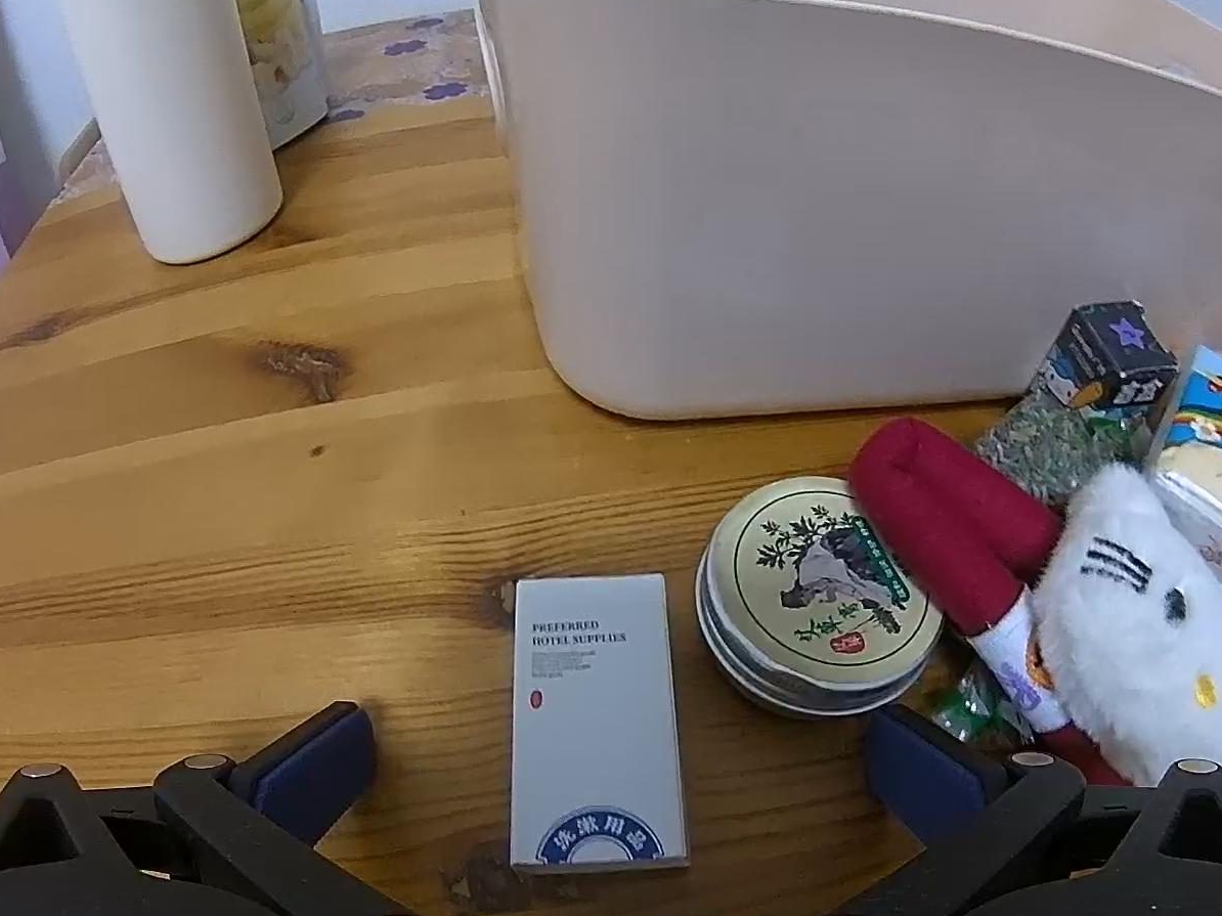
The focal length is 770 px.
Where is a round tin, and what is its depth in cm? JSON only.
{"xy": [816, 625], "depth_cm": 14.2}
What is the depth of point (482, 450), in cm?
19.9
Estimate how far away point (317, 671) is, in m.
0.162
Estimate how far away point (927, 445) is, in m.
0.149
